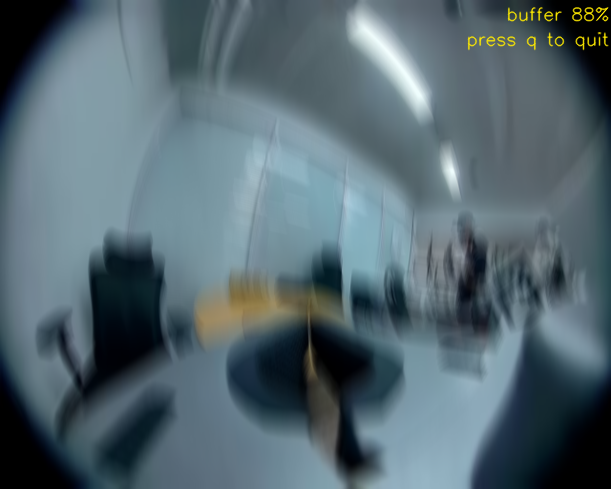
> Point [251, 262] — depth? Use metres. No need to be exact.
1.2 m.
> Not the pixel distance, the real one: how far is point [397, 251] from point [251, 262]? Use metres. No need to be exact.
3.0 m.
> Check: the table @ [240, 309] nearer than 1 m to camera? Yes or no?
Yes.
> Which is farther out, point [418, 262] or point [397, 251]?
Point [418, 262].
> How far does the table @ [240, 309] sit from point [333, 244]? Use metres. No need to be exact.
1.3 m.
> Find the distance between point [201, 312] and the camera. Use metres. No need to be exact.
0.6 m.
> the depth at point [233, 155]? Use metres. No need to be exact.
1.1 m.
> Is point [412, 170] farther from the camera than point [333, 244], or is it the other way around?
Point [412, 170].
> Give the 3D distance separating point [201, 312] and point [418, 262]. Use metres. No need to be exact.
4.7 m.
